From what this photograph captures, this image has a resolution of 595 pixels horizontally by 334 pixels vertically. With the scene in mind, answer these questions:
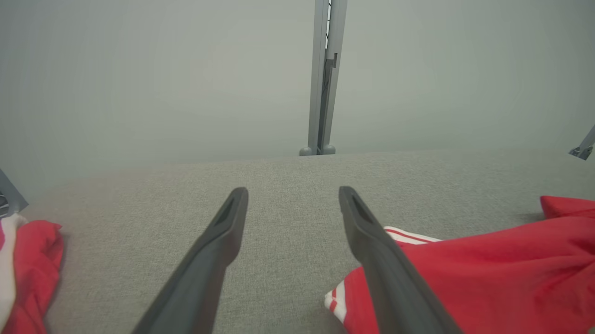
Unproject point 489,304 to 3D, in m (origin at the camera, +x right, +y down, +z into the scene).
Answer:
(0.139, 0.092, 0.157)

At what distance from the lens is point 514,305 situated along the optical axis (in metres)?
0.16

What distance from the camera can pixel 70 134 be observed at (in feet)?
2.04

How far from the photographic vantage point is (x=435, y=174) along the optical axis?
1.192ft

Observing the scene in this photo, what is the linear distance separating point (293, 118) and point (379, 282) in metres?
0.63

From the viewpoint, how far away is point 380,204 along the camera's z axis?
294 mm

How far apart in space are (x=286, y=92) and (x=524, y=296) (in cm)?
59.2

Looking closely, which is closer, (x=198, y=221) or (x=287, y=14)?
(x=198, y=221)

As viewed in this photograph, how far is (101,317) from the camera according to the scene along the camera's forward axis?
181 mm

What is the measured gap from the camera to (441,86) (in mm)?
648

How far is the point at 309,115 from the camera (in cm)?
66.2

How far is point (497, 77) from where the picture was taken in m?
0.64

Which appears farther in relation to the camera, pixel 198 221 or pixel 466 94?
pixel 466 94

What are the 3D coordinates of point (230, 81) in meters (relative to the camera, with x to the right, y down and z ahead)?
(-0.172, -0.249, 0.586)

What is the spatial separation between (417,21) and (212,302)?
28.32 inches

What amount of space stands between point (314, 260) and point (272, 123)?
508mm

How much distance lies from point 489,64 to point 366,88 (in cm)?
35.6

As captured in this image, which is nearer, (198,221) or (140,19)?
(198,221)

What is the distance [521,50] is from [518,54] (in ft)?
0.04

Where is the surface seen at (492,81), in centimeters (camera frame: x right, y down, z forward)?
(57.9, -28.5, 64.5)

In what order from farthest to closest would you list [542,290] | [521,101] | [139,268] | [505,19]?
[521,101] > [505,19] > [139,268] > [542,290]

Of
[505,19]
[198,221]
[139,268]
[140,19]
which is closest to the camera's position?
[139,268]

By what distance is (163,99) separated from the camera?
594 mm
